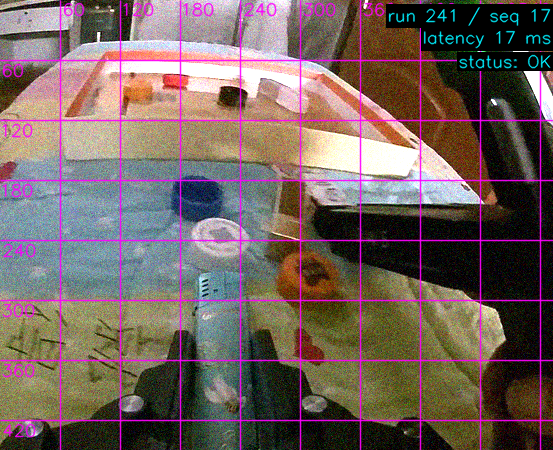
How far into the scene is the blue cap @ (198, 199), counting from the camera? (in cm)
approximately 19 cm

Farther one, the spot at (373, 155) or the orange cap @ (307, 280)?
the spot at (373, 155)

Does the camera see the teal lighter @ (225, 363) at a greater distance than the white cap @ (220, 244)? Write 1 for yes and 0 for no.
0

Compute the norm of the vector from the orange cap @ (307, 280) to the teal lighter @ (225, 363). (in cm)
approximately 6 cm

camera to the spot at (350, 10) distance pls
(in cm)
approximately 110 cm

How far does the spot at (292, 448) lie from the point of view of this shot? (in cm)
approximately 6 cm

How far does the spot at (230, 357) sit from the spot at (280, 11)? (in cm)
approximately 157 cm

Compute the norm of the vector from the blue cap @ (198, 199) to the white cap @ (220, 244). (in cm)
approximately 4 cm

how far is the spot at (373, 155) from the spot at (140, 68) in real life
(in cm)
approximately 30 cm

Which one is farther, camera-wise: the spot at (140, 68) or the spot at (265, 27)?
the spot at (265, 27)

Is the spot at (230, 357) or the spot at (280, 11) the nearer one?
the spot at (230, 357)

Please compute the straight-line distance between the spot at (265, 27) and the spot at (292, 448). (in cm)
approximately 159 cm

